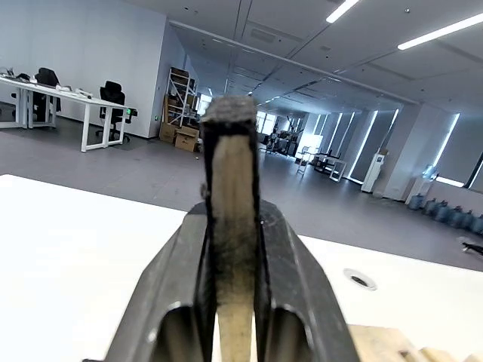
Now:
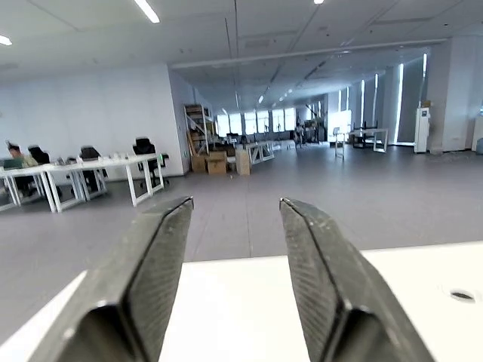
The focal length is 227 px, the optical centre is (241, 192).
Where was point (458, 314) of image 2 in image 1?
[352, 292]
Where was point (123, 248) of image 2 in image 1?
on the gripper
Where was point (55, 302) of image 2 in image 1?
out of view
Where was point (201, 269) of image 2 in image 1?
[142, 207]
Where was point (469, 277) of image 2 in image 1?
[369, 272]
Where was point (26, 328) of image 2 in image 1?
out of view
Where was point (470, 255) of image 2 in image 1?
[375, 259]
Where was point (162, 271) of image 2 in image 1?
on the gripper
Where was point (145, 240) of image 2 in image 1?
on the gripper
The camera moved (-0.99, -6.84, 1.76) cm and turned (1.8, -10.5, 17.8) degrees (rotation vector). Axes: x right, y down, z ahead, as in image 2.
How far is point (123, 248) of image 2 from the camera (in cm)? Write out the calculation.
Match in image 1: it moves with the camera, so can't triangulate
Depth ≈ 6.2 cm
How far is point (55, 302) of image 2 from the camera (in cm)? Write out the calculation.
Match in image 1: out of view, so can't triangulate
Depth ≈ 41.3 cm
